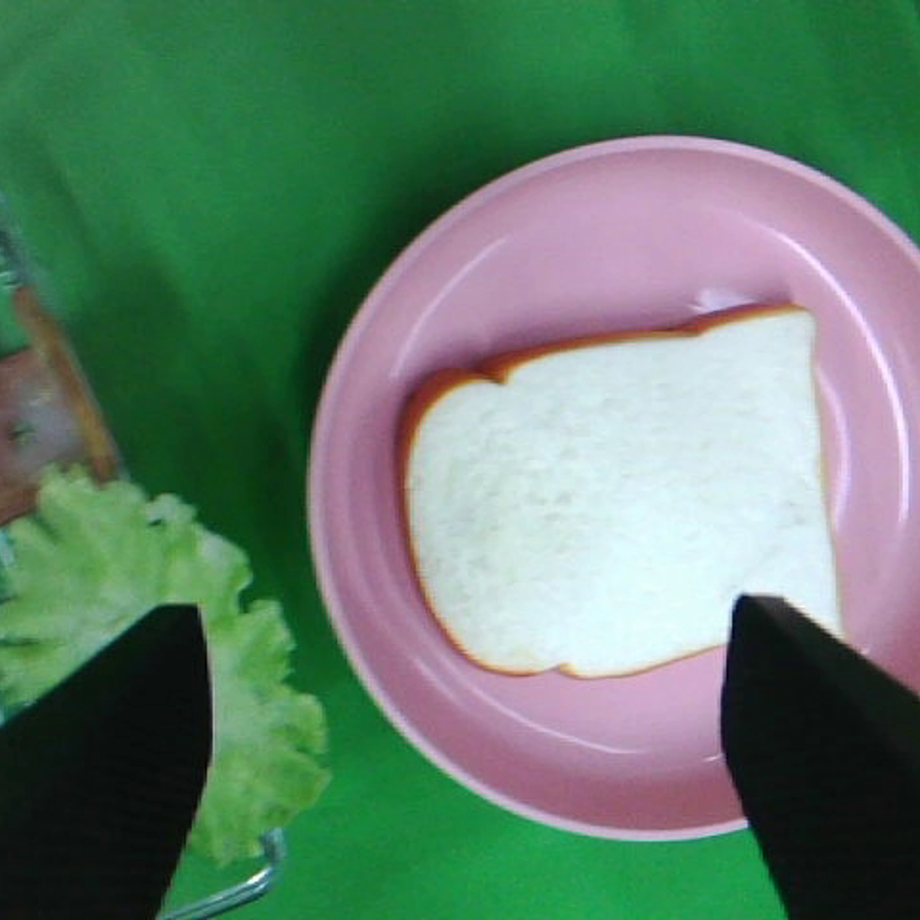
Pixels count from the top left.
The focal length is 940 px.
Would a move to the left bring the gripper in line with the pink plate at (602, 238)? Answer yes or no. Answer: No.
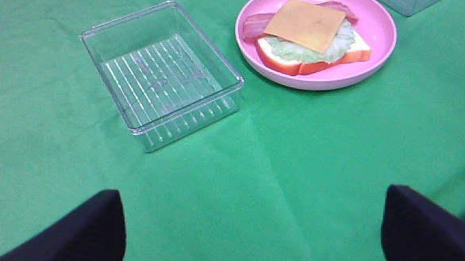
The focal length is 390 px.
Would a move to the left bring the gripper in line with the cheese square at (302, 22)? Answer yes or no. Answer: No.
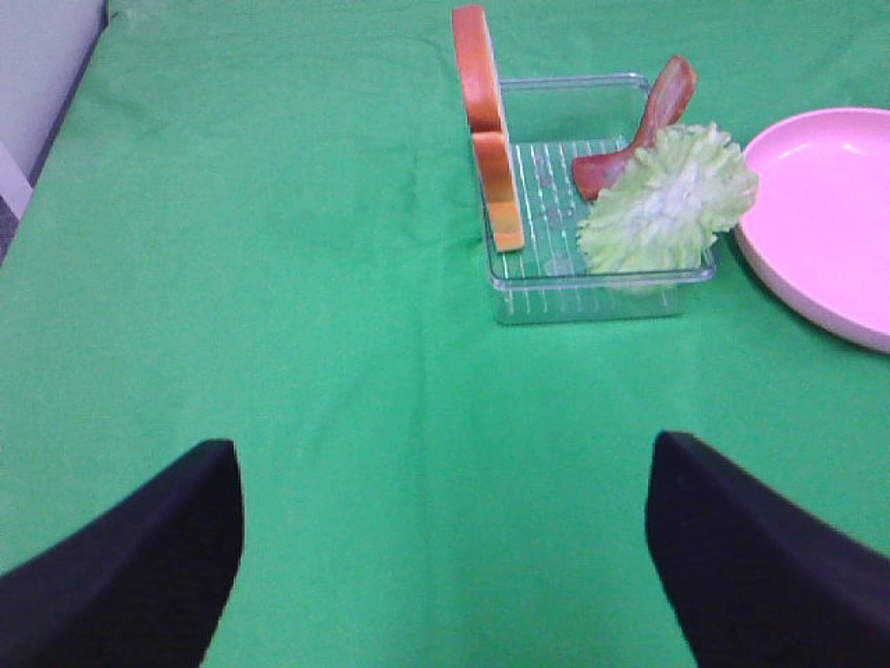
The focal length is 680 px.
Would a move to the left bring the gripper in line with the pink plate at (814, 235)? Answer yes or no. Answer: No.
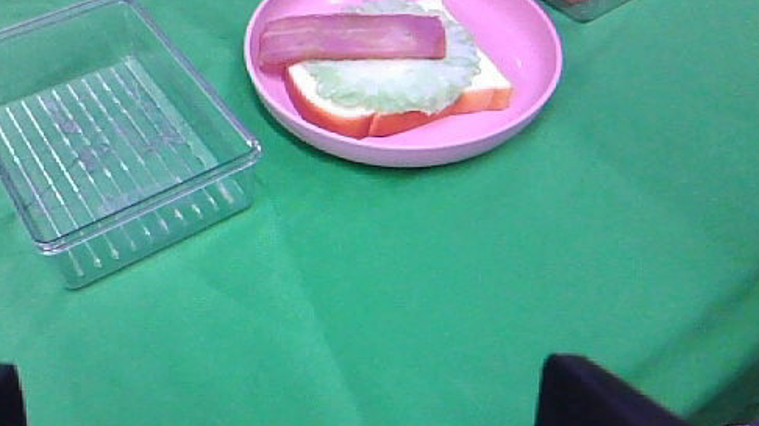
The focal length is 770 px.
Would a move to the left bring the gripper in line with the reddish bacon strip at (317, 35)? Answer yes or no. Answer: No.
